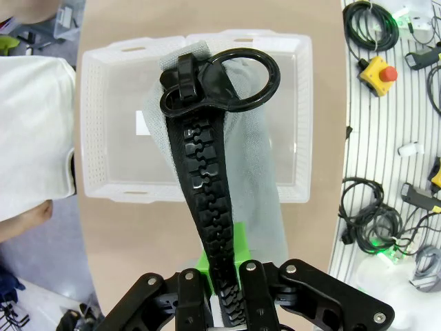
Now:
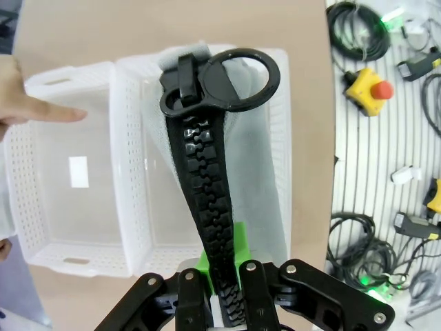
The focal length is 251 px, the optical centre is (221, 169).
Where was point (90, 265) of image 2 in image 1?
[149, 195]
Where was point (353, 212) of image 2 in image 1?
[364, 177]
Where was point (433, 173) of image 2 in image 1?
[437, 152]
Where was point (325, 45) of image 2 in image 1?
[341, 35]
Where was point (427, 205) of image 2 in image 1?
[431, 180]
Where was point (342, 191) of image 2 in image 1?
[356, 158]
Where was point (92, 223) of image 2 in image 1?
[150, 165]
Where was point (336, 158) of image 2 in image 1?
[350, 130]
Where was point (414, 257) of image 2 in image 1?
[420, 226]
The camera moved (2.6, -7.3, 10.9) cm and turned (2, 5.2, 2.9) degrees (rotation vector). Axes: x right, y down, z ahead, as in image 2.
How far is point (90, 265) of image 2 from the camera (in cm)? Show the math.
In image 1: (149, 195)
Lens distortion: too large to triangulate
Estimated depth ≈ 31.8 cm
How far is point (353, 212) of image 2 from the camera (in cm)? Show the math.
In image 1: (364, 177)
Lens distortion: too large to triangulate
Estimated depth ≈ 51.5 cm
